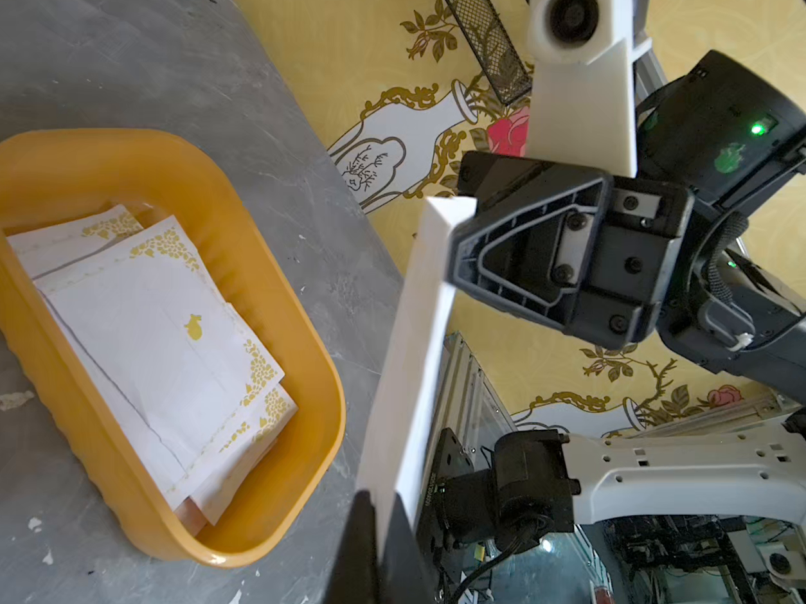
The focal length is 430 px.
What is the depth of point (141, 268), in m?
0.291
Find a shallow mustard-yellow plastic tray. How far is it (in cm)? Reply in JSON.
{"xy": [51, 177], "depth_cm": 24.0}
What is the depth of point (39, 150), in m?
0.219
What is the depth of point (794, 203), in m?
0.550
